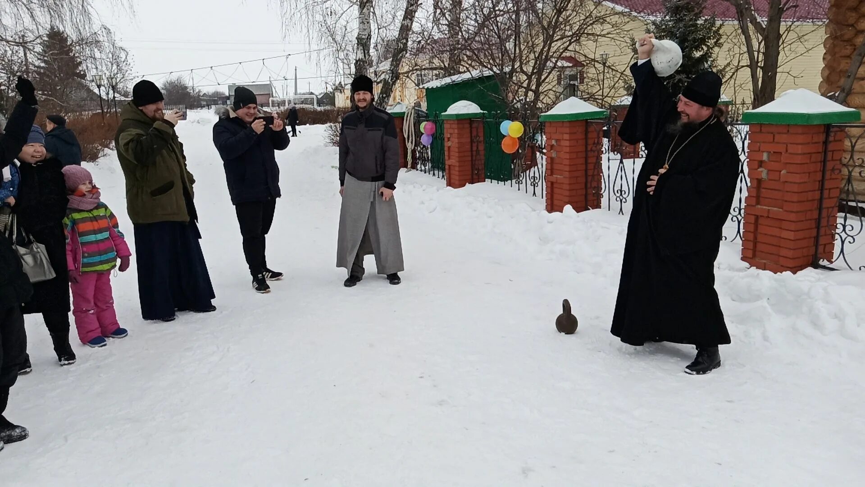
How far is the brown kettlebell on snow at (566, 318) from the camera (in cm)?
419.5
